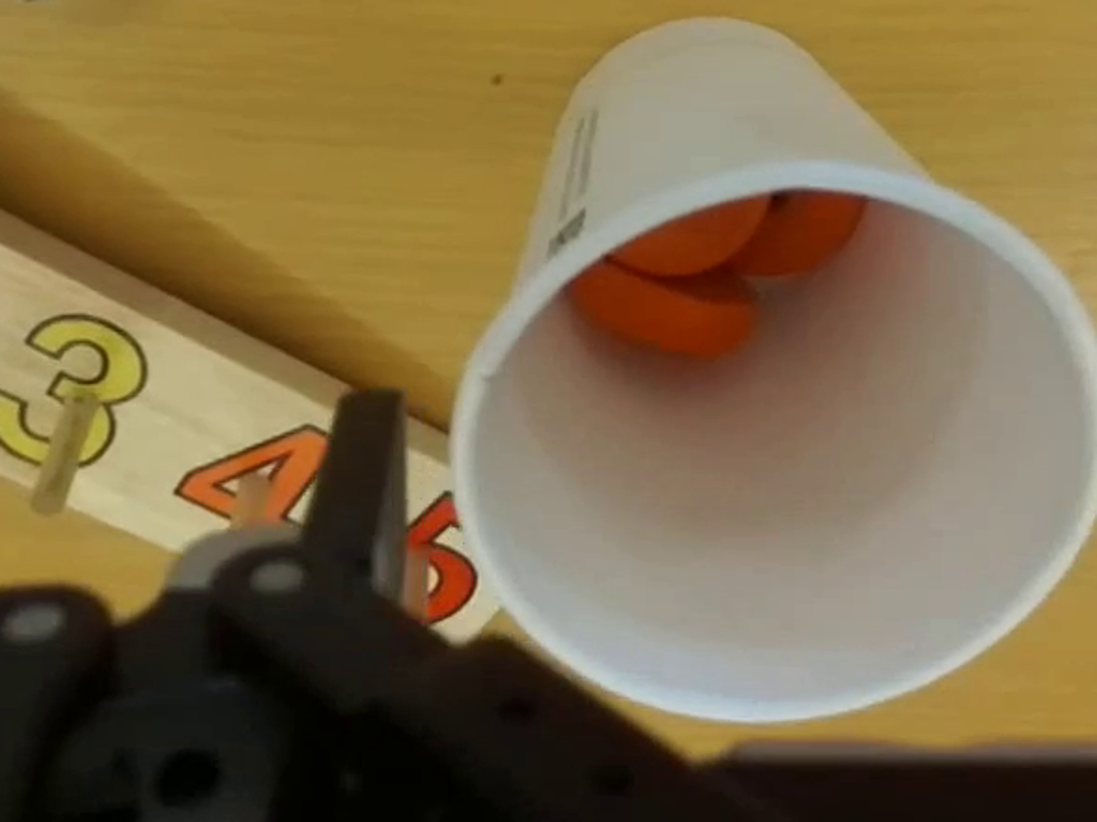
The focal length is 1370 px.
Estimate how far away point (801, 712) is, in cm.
19.3
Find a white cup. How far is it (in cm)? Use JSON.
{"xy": [773, 522], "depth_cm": 22.2}
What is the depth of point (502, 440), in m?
0.197
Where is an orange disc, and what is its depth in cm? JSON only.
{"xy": [706, 243], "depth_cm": 25.6}
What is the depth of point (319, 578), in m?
0.115
